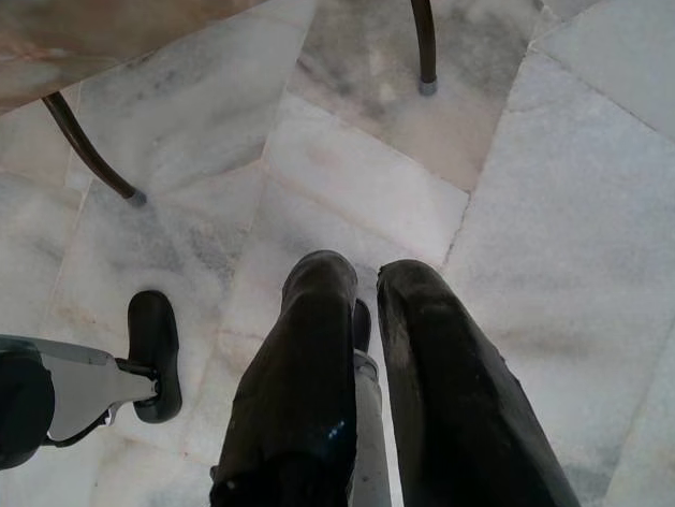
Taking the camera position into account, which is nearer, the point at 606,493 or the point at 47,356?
the point at 47,356

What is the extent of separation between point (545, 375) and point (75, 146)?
0.702m

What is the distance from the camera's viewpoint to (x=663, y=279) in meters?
0.617

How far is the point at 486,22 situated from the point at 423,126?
177mm

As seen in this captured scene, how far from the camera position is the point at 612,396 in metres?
0.615

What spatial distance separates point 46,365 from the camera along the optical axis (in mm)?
367

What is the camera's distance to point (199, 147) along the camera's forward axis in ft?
2.155

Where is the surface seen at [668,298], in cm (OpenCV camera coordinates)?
(47.0, 6.3, 61.6)

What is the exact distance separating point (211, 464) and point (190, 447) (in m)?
0.041

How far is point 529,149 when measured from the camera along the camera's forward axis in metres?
0.626

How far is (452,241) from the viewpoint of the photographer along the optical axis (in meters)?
0.629

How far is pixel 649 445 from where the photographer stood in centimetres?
61.1

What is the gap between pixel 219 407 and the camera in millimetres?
651

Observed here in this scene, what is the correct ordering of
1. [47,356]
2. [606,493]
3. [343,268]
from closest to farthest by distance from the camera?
1. [343,268]
2. [47,356]
3. [606,493]

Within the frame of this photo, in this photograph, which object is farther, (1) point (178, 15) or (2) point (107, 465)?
(2) point (107, 465)

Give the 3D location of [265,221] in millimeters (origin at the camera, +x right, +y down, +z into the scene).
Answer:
(-109, -47, 649)

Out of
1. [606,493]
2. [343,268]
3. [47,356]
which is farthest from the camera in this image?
[606,493]

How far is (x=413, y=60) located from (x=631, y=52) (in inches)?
12.36

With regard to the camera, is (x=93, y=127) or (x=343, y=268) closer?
(x=343, y=268)

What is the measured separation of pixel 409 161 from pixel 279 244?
8.94 inches

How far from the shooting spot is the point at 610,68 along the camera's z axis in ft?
2.046

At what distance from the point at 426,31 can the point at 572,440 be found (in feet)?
1.932

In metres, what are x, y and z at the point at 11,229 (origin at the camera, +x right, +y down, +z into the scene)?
(-0.519, -0.038, 0.686)
